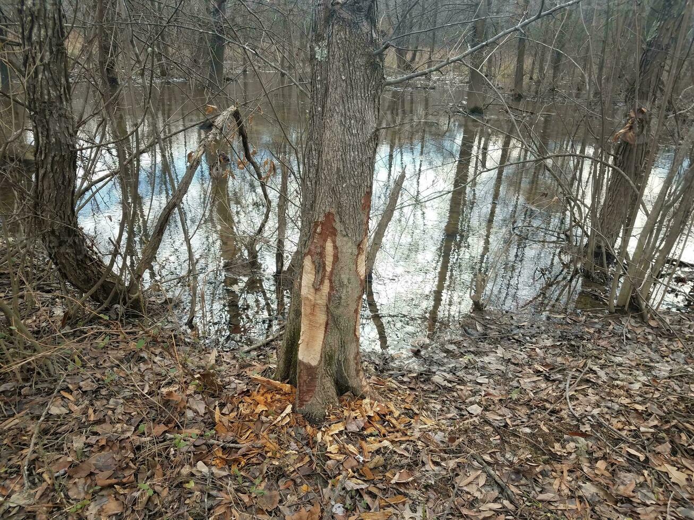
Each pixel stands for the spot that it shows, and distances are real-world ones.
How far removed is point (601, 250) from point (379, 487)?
6.72 metres

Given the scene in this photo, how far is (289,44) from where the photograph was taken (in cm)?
583

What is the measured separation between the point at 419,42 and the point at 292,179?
496cm

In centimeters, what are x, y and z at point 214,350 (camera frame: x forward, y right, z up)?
(395, -120, -82)

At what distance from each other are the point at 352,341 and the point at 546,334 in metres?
3.53

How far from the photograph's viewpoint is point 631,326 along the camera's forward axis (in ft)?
19.1

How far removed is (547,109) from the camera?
21000mm

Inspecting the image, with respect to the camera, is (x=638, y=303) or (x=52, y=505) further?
(x=638, y=303)

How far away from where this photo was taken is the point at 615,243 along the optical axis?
7773 millimetres

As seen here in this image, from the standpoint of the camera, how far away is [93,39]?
4336 millimetres

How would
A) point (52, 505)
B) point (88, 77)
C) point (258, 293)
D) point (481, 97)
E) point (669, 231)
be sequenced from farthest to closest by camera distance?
point (481, 97)
point (258, 293)
point (669, 231)
point (88, 77)
point (52, 505)

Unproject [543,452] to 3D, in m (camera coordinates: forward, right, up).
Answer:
(3.23, 1.46, -1.43)

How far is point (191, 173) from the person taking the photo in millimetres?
4254

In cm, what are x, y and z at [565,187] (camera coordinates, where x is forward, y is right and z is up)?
(634, 318, 105)

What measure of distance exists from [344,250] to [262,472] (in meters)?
1.56

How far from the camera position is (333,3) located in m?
2.73

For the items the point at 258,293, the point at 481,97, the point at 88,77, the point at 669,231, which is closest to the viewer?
the point at 88,77

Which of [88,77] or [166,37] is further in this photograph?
[166,37]

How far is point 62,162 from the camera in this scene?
386 centimetres

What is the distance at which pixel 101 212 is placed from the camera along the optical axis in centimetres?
903

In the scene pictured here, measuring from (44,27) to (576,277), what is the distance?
26.2 ft

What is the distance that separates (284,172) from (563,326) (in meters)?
4.52

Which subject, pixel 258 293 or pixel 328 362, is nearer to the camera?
pixel 328 362
